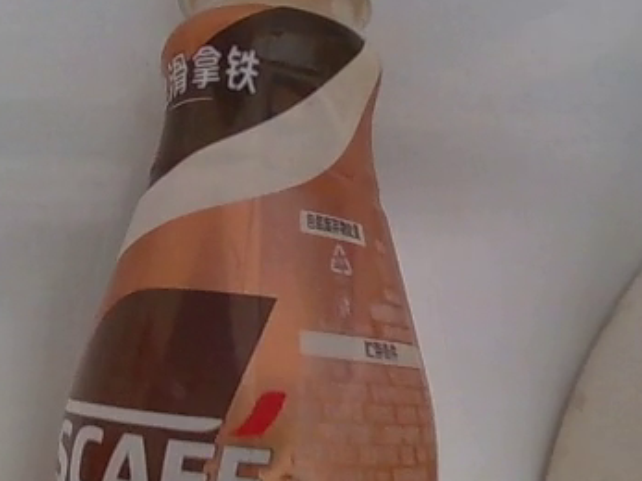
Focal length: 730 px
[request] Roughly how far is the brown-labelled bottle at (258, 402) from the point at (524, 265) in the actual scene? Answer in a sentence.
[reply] It's about 93 mm.
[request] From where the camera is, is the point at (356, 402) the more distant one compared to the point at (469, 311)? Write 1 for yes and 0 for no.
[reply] 0
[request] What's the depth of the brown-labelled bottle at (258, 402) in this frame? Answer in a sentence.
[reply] I'd estimate 90 mm.
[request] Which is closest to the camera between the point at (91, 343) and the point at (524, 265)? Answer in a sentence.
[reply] The nearer one is the point at (91, 343).
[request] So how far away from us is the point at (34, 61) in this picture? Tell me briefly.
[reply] Approximately 130 mm.
